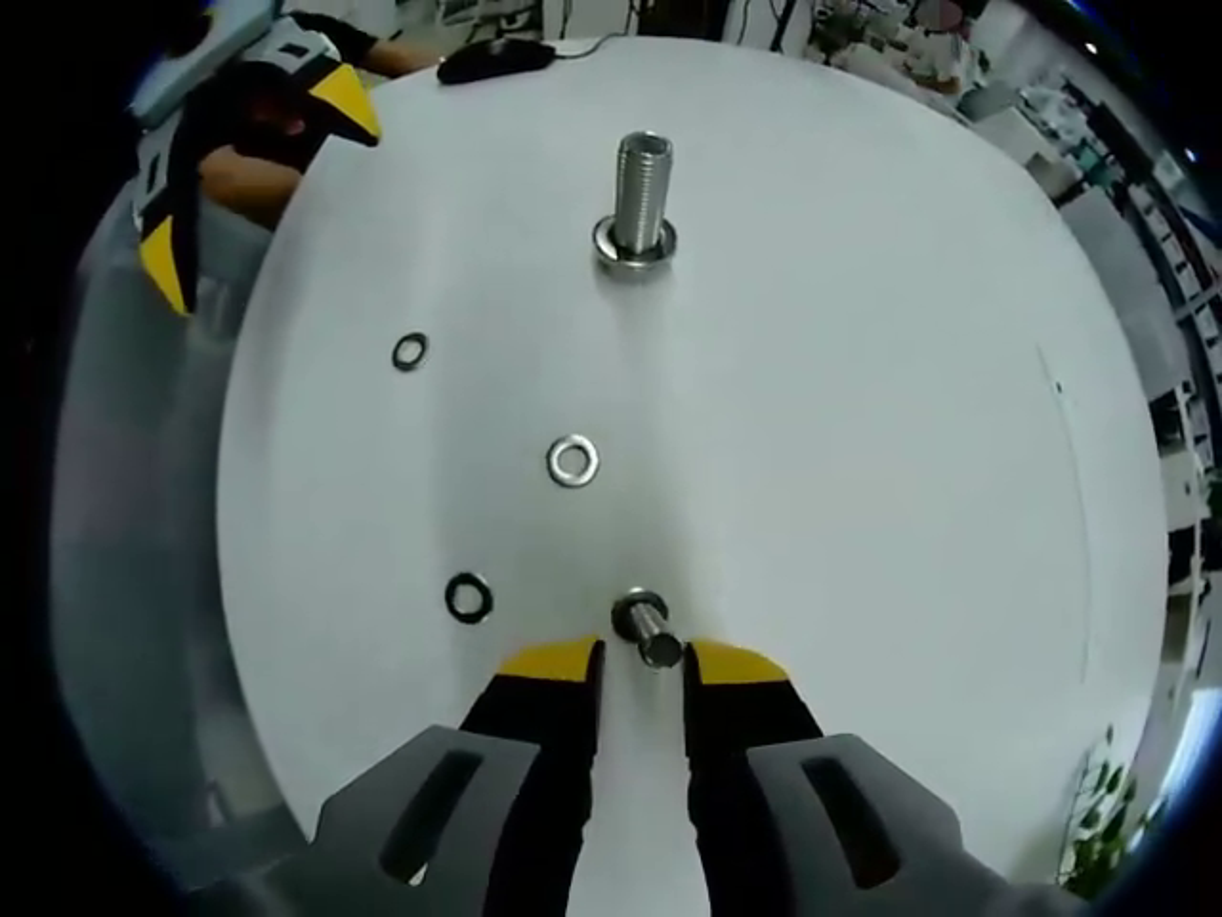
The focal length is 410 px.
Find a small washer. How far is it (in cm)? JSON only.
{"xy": [569, 478], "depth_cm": 14.6}
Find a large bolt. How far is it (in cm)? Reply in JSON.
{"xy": [634, 239], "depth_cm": 14.6}
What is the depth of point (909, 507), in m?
0.151
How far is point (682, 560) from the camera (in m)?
0.142
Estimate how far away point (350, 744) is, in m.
0.115
